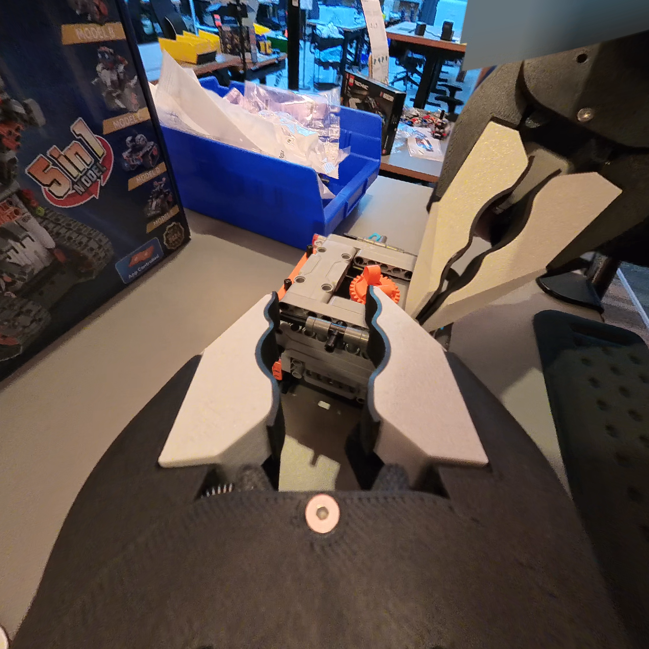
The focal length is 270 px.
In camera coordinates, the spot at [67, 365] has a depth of 22 centimetres.
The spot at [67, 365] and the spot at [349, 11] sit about 659 centimetres from each other.
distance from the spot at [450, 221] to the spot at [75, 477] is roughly 27 centimetres
